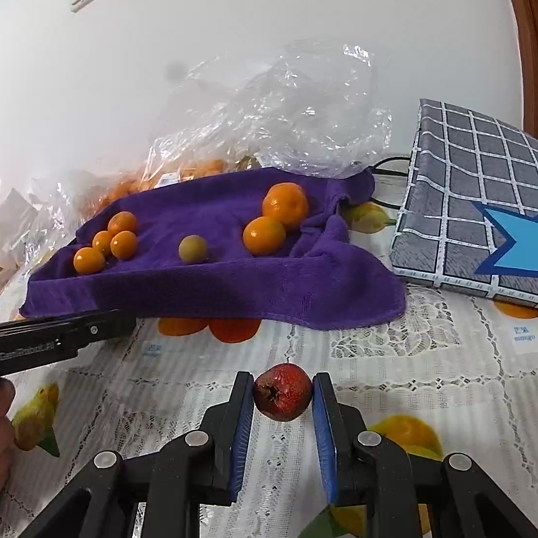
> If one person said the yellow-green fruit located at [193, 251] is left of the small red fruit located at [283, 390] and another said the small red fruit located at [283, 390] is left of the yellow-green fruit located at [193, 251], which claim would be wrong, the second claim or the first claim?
the second claim
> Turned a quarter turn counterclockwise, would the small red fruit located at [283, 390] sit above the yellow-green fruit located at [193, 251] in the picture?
yes
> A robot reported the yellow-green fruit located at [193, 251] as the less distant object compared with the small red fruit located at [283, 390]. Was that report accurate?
no
